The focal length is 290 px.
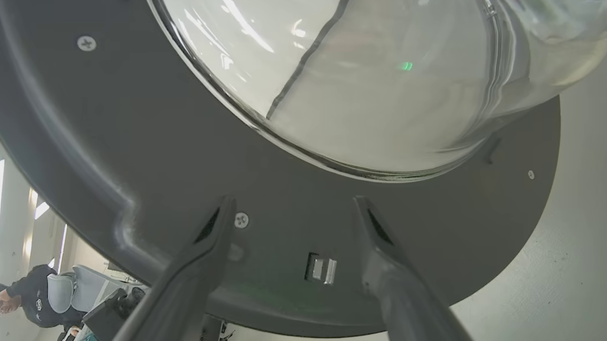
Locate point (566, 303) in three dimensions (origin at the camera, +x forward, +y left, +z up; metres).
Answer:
(0.419, -0.362, -0.184)

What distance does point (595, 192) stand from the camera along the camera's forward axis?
436 mm

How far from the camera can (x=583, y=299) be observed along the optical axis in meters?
0.407

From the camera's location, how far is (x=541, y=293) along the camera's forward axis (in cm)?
45.0

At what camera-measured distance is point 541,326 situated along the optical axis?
17.07 inches

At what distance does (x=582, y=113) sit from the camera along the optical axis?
48.0cm

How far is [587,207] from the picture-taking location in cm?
44.0

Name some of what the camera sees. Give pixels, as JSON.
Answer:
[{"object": "seated person", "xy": [18, 300]}]

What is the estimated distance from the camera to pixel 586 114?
475 mm

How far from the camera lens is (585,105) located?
0.480 meters
